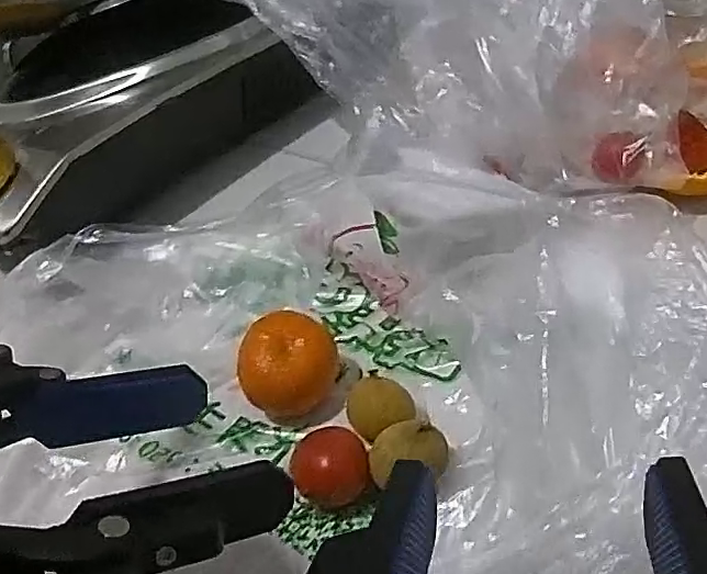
What distance is pixel (435, 153) from the camera at?
A: 0.304 m
B: 0.633 m
C: 0.146 m
D: 0.070 m
A: 0.304 m
What distance is pixel (167, 165) from the camera at?
A: 0.793 m
B: 0.444 m
B: 0.444 m
What distance is pixel (457, 46) from the camera at?
A: 0.332 m
B: 0.493 m
C: 0.731 m
D: 0.224 m
A: 0.332 m
